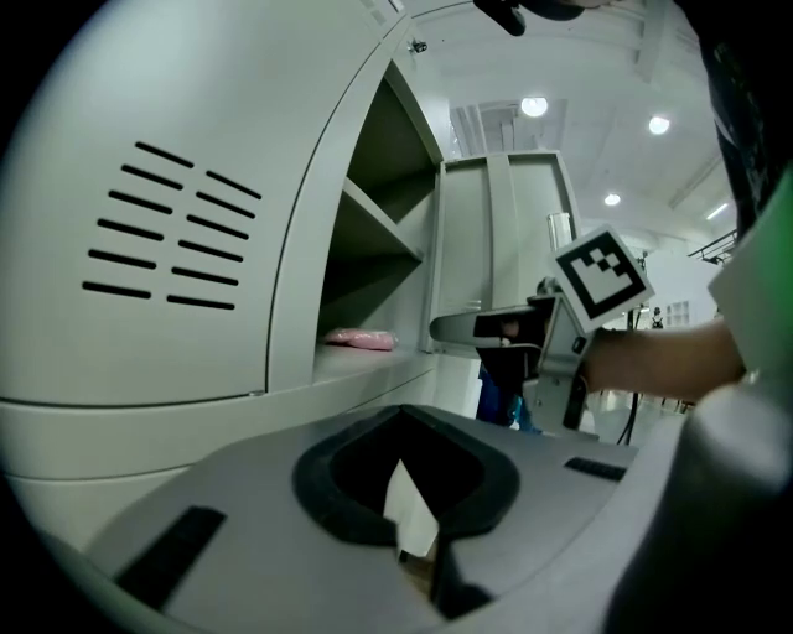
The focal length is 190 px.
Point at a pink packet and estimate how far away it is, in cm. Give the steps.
Pixel: (359, 337)
Opposite edges: (325, 336), (394, 342)
Apparent size = sqrt((394 - 325)^2 + (342 - 336)^2) = 69 px
Real size ≈ 11.8 cm
Depth = focal length * real size / apparent size = 190 * 11.8 / 69 = 32.5 cm
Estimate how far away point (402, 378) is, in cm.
22.5
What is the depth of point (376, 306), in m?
0.45
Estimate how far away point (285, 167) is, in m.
0.08
